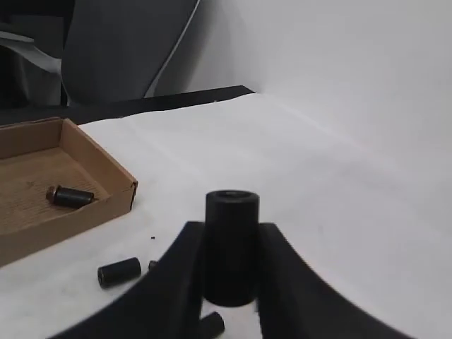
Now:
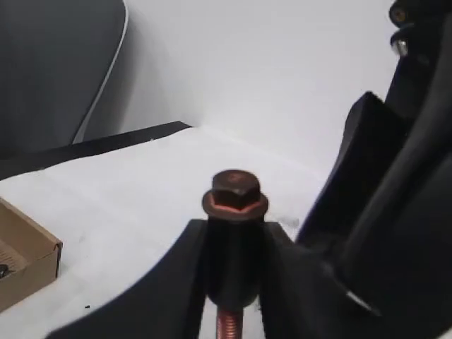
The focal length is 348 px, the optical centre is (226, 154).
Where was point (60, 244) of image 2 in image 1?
[136, 182]
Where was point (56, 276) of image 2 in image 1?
[130, 209]
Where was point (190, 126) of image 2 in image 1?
[252, 91]
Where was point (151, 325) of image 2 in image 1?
on the gripper
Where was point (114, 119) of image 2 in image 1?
[182, 79]
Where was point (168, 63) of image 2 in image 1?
[240, 27]
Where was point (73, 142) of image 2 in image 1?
[145, 96]
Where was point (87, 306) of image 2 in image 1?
[153, 237]
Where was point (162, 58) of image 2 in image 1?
[235, 22]
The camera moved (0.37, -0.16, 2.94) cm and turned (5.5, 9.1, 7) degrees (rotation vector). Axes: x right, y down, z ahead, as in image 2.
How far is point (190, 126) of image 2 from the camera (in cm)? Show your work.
Same point in image 1: (252, 91)
Lens distortion: small
With the camera's turn undone = (252, 91) rotated by (-5.5, -9.1, -7) degrees = (191, 126)
Shift in x = 191 - 190 = 1 px, too small to triangulate
Depth ≈ 81.9 cm
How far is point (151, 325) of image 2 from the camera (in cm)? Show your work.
Same point in image 1: it moves with the camera, so can't triangulate
Depth ≈ 6.2 cm
